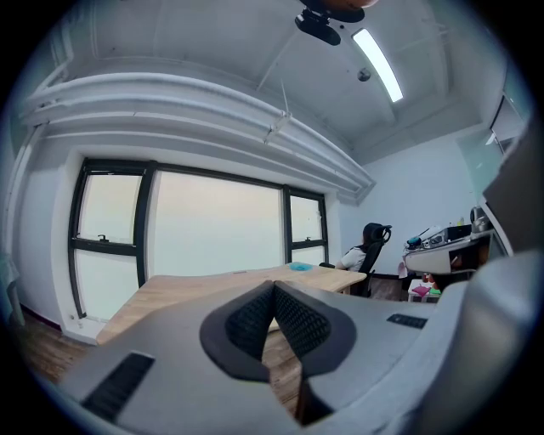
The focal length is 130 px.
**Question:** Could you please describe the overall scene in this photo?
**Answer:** This is a wide, fisheye view of an indoor room with white walls, exposed pipes near the ceiling and large dark-framed windows. A light wooden table stands by the windows, and a person is sitting near a black chair towards the right, close to a cluttered desk. Grey and black gripper jaws fill the foreground.

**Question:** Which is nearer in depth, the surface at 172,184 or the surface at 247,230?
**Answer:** surface at 172,184

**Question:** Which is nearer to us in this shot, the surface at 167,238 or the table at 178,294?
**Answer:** table at 178,294

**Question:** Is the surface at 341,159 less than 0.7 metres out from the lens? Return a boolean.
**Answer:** false

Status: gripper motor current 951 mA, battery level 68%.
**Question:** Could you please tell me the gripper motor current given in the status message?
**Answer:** The gripper motor current is given as 951 mA.

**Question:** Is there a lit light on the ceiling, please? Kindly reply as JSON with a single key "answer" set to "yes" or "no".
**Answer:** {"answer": "yes"}

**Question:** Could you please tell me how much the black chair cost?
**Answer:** I'm afraid the photo can't show how much the black chair cost.

